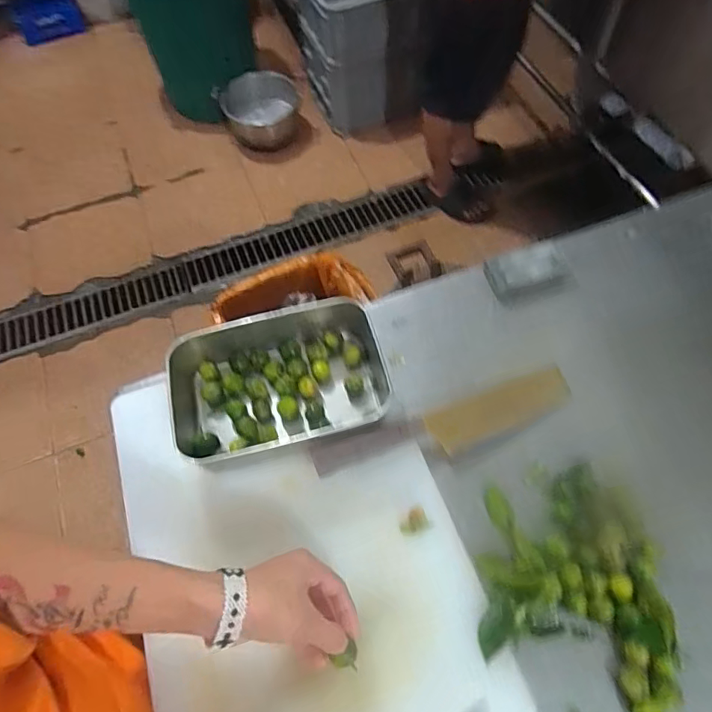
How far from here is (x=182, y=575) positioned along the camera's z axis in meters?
0.38

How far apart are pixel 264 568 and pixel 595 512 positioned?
1.066ft

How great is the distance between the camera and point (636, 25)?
58.80 inches

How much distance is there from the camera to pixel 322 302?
573mm

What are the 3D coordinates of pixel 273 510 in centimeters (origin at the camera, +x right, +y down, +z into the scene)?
(-8.5, 15.9, 53.0)

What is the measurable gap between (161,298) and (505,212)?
1.21 metres

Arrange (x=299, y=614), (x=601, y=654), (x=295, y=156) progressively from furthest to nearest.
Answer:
(x=295, y=156), (x=601, y=654), (x=299, y=614)

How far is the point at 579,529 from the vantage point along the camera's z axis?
505 millimetres

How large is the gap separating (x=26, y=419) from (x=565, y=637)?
1.54 m

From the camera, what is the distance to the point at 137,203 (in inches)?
78.22

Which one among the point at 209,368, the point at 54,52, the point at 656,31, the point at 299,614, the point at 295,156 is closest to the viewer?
the point at 299,614

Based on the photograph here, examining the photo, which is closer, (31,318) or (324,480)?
(324,480)

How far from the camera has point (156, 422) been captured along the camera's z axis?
0.60 m

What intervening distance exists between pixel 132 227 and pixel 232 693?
1.96 meters

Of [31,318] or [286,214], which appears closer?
[31,318]

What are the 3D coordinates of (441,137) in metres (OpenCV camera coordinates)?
(0.302, -0.770, 1.819)

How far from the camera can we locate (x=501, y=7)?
1606 mm

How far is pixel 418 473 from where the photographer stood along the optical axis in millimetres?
522

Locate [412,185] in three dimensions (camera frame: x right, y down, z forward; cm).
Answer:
(20.6, -62.2, 188.3)

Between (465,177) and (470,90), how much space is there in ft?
0.98

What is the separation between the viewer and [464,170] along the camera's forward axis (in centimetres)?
197.9

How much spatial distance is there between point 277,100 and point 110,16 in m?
0.99

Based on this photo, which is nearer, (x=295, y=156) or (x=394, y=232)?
(x=394, y=232)
